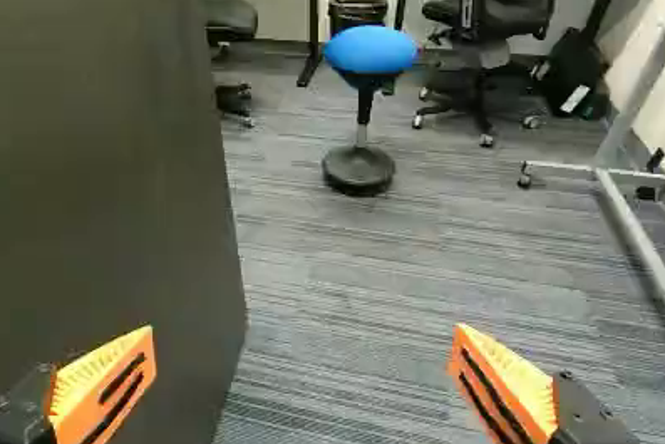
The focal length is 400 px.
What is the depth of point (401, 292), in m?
1.31
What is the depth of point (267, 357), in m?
1.15
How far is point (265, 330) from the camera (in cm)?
121.2
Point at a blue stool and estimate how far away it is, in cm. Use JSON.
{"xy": [369, 56], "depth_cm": 131.8}
